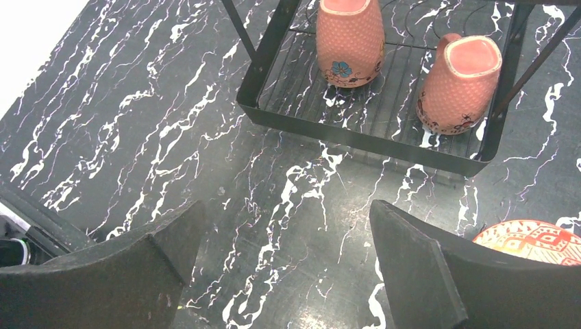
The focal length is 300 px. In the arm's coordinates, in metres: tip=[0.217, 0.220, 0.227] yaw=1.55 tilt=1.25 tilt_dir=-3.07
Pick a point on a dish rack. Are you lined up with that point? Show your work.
Dish rack: pixel (362, 118)
Where the gripper would land if lowered vertically: (329, 247)
Gap right in the picture ≈ 0.052 m
Gap up in the picture ≈ 0.160 m
Picture right, in the arm's axes = (cos(yaw), sin(yaw)) = (cos(1.55), sin(1.55)) = (0.021, 1.000)
Picture up, in the arm's axes = (-sin(yaw), cos(yaw)) = (-1.000, 0.021)
Move = gap right × picture right + gap up × picture up = 0.052 × (0.021, 1.000) + 0.160 × (-1.000, 0.021) = (-0.159, 0.055) m
Target = tip + move = (0.217, 0.220) + (-0.159, 0.055) = (0.058, 0.275) m
Distance to move = √((-0.159)² + 0.055²) = 0.168 m
Lined up (within 0.02 m)? 0.168 ≥ 0.02, so no
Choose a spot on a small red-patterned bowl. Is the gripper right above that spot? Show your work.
Small red-patterned bowl: pixel (529, 239)
Where the gripper would land if lowered vertically: (329, 247)
Gap right in the picture ≈ 0.186 m
Gap up in the picture ≈ -0.004 m
Picture right, in the arm's axes = (cos(yaw), sin(yaw)) = (cos(1.55), sin(1.55)) = (0.021, 1.000)
Picture up, in the arm's axes = (-sin(yaw), cos(yaw)) = (-1.000, 0.021)
Move = gap right × picture right + gap up × picture up = 0.186 × (0.021, 1.000) + (-0.004) × (-1.000, 0.021) = (0.008, 0.186) m
Target = tip + move = (0.217, 0.220) + (0.008, 0.186) = (0.225, 0.406) m
Distance to move = √(0.008² + 0.186²) = 0.186 m
Lined up (within 0.02 m)? 0.186 ≥ 0.02, so no
